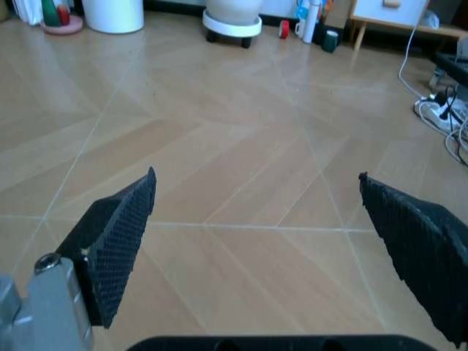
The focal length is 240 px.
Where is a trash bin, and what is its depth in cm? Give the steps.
Pixel: (107, 16)
Opposite edges: (85, 16), (143, 16)
Span in the image = 143 - 85 = 58 px
Physical span ≈ 33.5 cm
Depth = focal length * physical span / span in the image = 240 * 33.5 / 58 = 138.6 cm
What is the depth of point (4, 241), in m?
0.542
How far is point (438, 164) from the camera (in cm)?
96.6
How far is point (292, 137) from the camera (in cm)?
95.5
